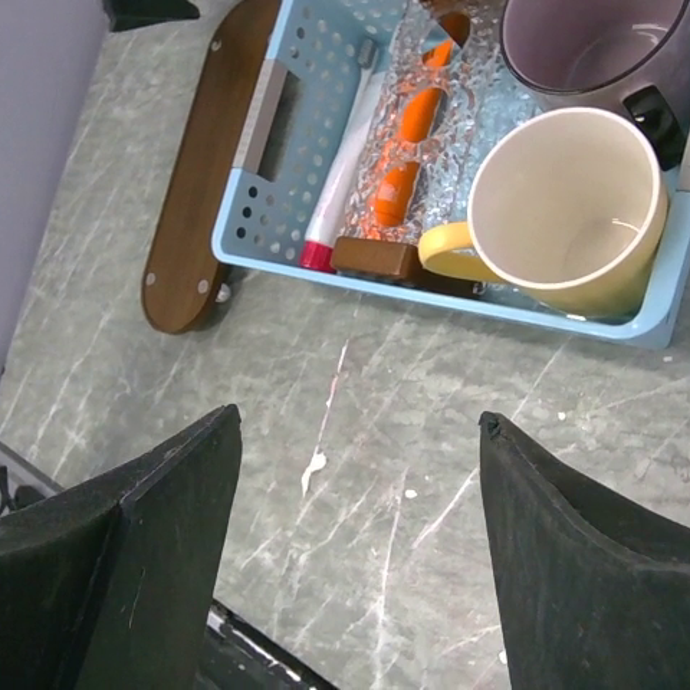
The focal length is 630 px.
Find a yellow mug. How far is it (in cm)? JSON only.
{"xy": [561, 229], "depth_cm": 33.6}
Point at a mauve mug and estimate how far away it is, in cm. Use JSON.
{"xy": [604, 53], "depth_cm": 35.8}
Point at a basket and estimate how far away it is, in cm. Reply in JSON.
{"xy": [325, 35], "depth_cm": 45.1}
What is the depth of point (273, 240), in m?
0.451
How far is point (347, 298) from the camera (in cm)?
45.7
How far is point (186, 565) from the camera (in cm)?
10.8
